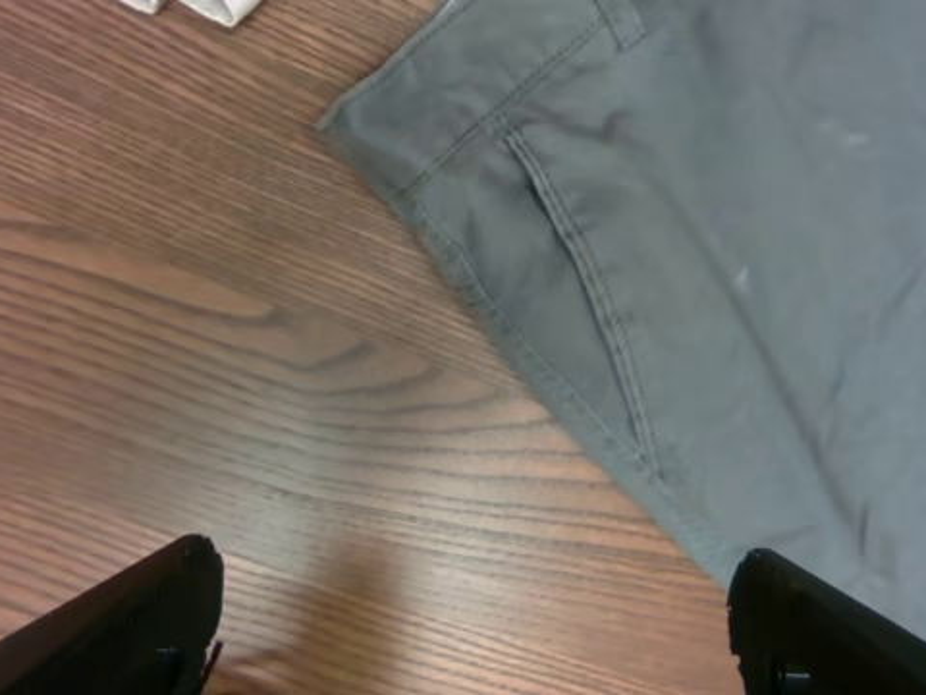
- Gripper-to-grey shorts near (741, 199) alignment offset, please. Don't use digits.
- right: eleven centimetres / up: one centimetre
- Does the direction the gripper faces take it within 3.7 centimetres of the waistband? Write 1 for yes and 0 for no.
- 0
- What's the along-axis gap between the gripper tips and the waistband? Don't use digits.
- nineteen centimetres
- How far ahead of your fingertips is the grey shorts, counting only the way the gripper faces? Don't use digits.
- nineteen centimetres
